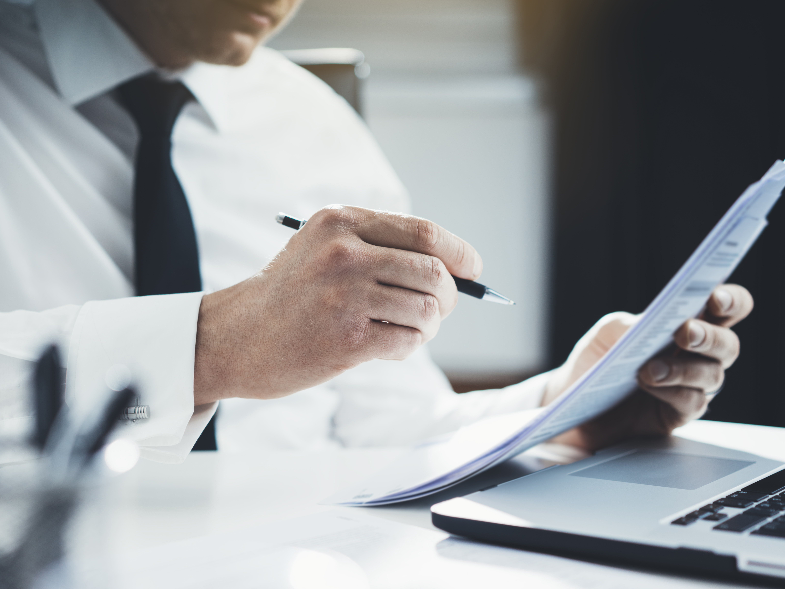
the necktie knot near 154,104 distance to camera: 60 cm
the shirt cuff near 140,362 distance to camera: 40 cm
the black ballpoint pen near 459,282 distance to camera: 41 cm
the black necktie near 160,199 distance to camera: 55 cm
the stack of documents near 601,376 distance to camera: 36 cm
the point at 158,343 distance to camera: 40 cm
